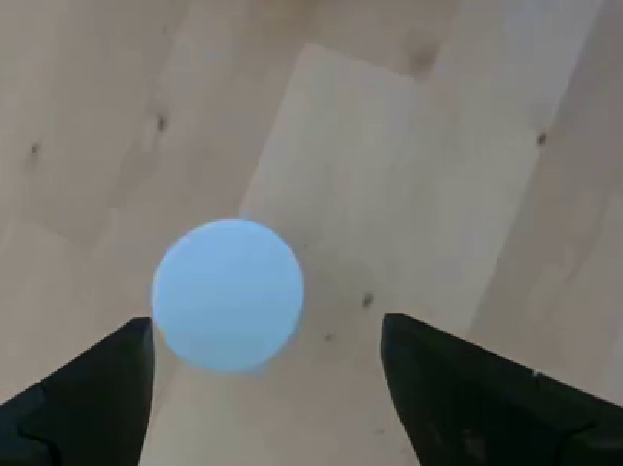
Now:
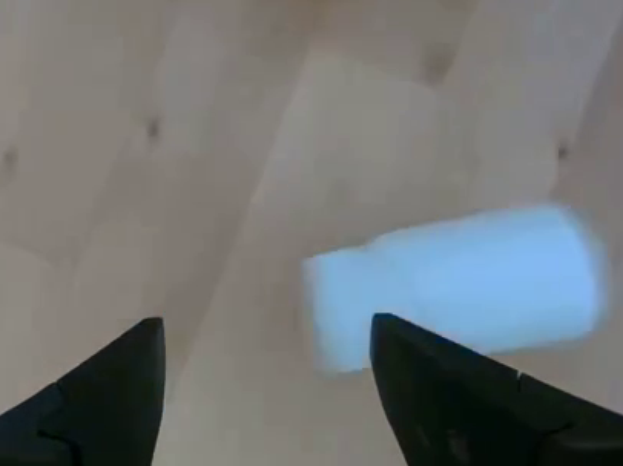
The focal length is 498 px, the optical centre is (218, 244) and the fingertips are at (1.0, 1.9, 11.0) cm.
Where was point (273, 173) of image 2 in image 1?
[268, 160]
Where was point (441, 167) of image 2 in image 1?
[425, 154]
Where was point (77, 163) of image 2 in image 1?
[94, 153]
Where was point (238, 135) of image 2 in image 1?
[237, 126]
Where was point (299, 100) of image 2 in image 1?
[294, 93]
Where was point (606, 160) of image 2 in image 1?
[583, 146]
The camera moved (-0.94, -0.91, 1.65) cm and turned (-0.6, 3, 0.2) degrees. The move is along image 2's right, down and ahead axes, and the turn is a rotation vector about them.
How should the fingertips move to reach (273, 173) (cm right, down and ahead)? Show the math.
Match in image 1: (268, 160)
Lens distortion: small
With the camera's turn undone = (268, 160) rotated by (0.6, -3, -0.2) degrees = (242, 155)
Parallax in x = 242 − 273 = -31 px
Pixels from centre = 242 − 218 = 24 px
Depth = (focal length × move right − pixels from centre × move ahead) / parallax = (498 × (-0.94) − 24 × 1.65) / (-31) = (-468.12 − 39.6) / (-31) = -507.72 / (-31) = 16.4 cm
Right of the camera = (x − centre x) × depth / focal length = (273 − 218) × 16.4 / 498 = 1.8 cm
Down from the camera = (y − centre y) × depth / focal length = (173 − 244) × 16.4 / 498 = -2.3 cm
Offset = (right, down, depth) − fingertips = (1.8, -2.3, 16.4) − (1.0, 1.9, 11.0) = (0.8, -4.2, 5.4) cm
Between the fingers? no
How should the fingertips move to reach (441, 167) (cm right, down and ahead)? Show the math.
Match in image 1: (425, 154)
Lens distortion: small
With the camera's turn undone = (425, 154) rotated by (0.6, -3, -0.2) degrees = (395, 150)
Parallax in x = 395 − 441 = -46 px
Pixels from centre = 395 − 218 = 177 px
Depth = (focal length × move right − pixels from centre × move ahead) / parallax = (498 × (-0.94) − 177 × 1.65) / (-46) = (-468.12 − 292.05) / (-46) = -760.17 / (-46) = 16.5 cm
Right of the camera = (x − centre x) × depth / focal length = (441 − 218) × 16.5 / 498 = 7.4 cm
Down from the camera = (y − centre y) × depth / focal length = (167 − 244) × 16.5 / 498 = -2.6 cm
Offset = (right, down, depth) − fingertips = (7.4, -2.6, 16.5) − (1.0, 1.9, 11.0) = (6.4, -4.5, 5.5) cm
Between the fingers? no
